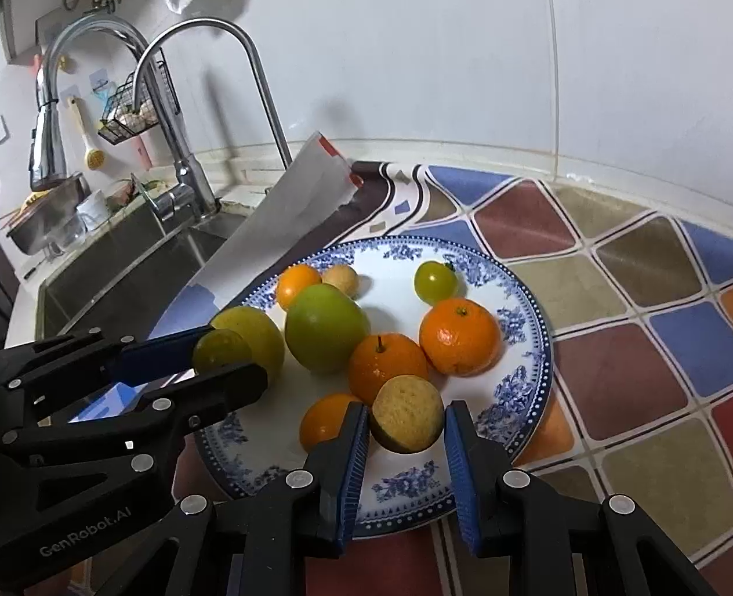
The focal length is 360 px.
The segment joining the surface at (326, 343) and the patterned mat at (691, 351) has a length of 21.8 centimetres.
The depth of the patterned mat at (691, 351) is 14.7 centimetres.
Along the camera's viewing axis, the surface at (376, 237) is 28.4 centimetres out.
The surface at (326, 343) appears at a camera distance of 18.3 centimetres.
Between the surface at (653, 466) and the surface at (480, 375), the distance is 10.4 centimetres.
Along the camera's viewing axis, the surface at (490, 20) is 19.8 centimetres out.
